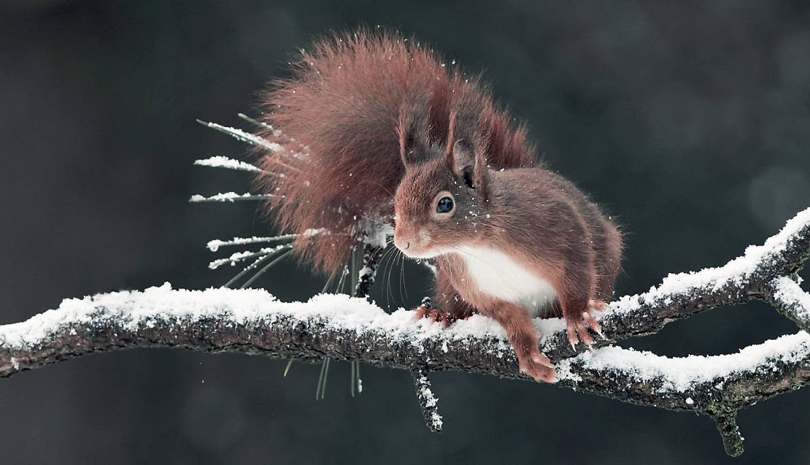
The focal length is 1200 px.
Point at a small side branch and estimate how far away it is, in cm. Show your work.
Pixel: (426, 399)
Opposite edges: (417, 367), (437, 432)
Span in pixels = sqrt((437 - 417)^2 + (432 - 367)^2) = 68 px
Actual span ≈ 3.1 cm
Depth = focal length * actual span / span in pixels = 1200 * 3.1 / 68 = 54.7 cm
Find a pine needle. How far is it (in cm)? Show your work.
Pixel: (243, 136)
Opposite edges: (197, 120), (282, 149)
Span in pixels = sqrt((282 - 197)^2 + (149 - 120)^2) = 90 px
Actual span ≈ 4.4 cm
Depth = focal length * actual span / span in pixels = 1200 * 4.4 / 90 = 58.7 cm
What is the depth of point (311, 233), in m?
0.58
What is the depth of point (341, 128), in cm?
56.9
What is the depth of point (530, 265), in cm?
51.8
